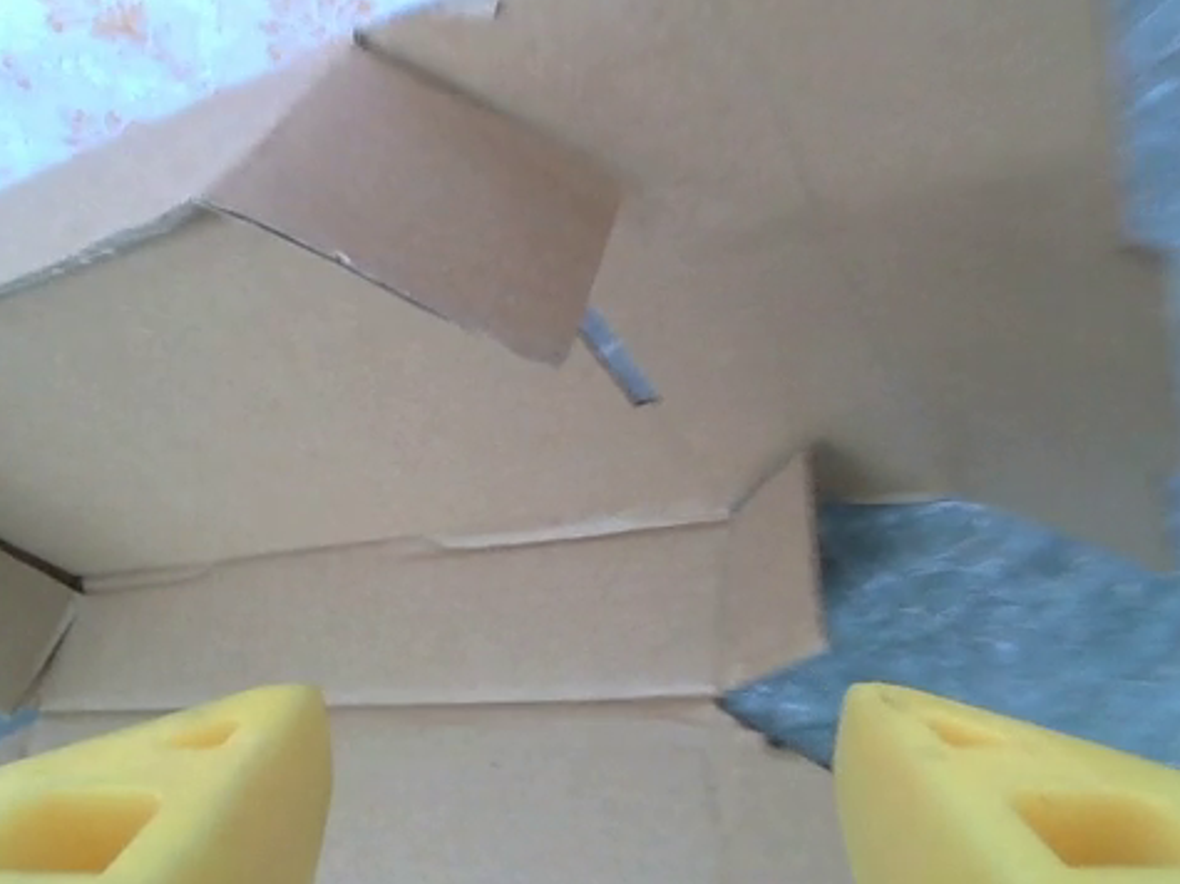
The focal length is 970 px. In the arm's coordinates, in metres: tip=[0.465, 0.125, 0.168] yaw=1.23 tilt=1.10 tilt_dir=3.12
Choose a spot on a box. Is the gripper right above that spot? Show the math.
Box: at (406, 378)
Spot straight below the gripper: (951, 854)
Gap right in the picture ≈ -0.089 m
Gap up in the picture ≈ 0.100 m
Picture right, in the arm's axes = (cos(yaw), sin(yaw)) = (cos(1.23), sin(1.23)) = (0.334, 0.942)
Picture up, in the arm's axes = (-sin(yaw), cos(yaw)) = (-0.942, 0.334)
Move = gap right × picture right + gap up × picture up = -0.089 × (0.334, 0.942) + 0.100 × (-0.942, 0.334) = (-0.124, -0.050) m
Target = tip + move = (0.465, 0.125) + (-0.124, -0.050) = (0.341, 0.075) m
Distance to move = √((-0.124)² + (-0.050)²) = 0.134 m
Lined up (within 0.02 m)? 0.134 ≥ 0.02, so no
